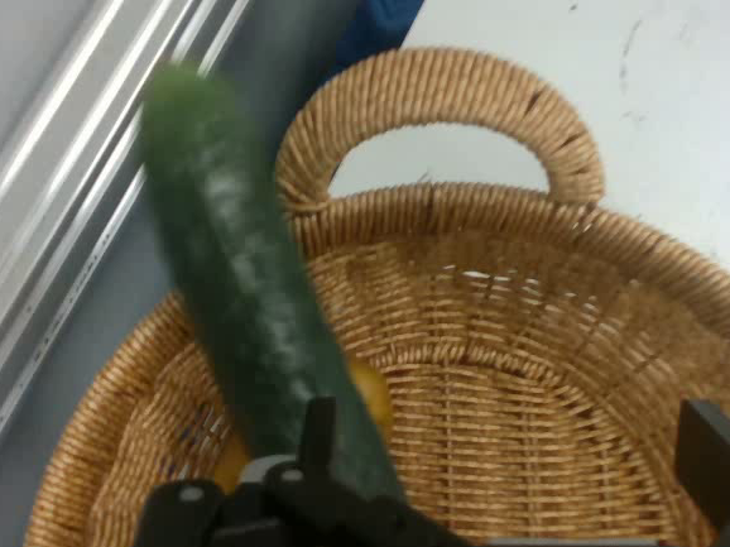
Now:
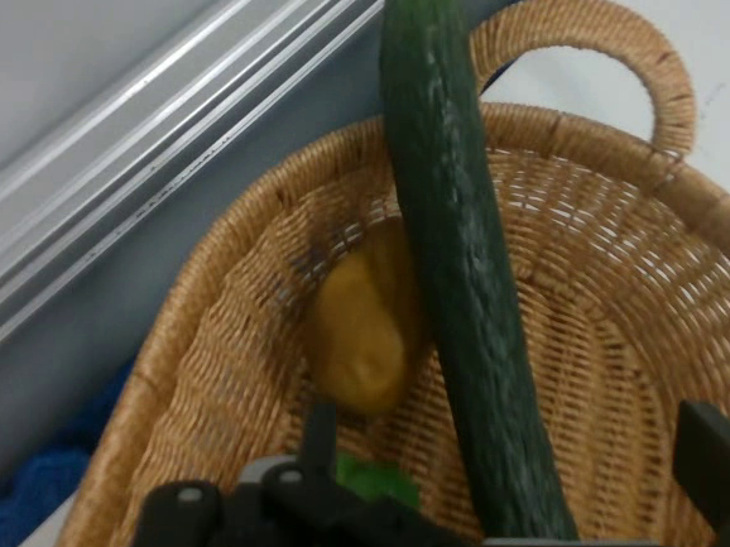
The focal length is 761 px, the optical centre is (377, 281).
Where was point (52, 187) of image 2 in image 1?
out of view
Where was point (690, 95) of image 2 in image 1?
[581, 133]
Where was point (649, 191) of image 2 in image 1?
[567, 245]
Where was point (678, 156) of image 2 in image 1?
[589, 203]
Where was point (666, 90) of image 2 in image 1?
[547, 140]
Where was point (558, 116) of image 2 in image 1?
[431, 192]
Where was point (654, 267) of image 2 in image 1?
[601, 319]
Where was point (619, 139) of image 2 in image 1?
[511, 199]
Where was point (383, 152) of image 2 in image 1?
hidden
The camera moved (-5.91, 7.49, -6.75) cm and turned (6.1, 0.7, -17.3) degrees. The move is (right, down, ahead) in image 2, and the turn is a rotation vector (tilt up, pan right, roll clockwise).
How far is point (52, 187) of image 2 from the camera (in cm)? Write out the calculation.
In image 1: out of view, so can't triangulate
Estimated depth ≈ 48.5 cm
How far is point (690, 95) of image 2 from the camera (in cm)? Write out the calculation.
In image 1: (581, 133)
Lens distortion: small
Without the rotation = (581, 133) rotated by (-6.1, -0.7, 17.3) degrees = (591, 279)
Shift in y = 279 - 95 = 184 px
Pixels from centre = 279 - 281 = -2 px
Depth = (focal length × move down - pixels from centre × move ahead) / shift = (761 × 7.49 - (-2) × (-6.75)) / 184 = (5699.89 - 13.5) / 184 = 5686.39 / 184 = 30.9 cm
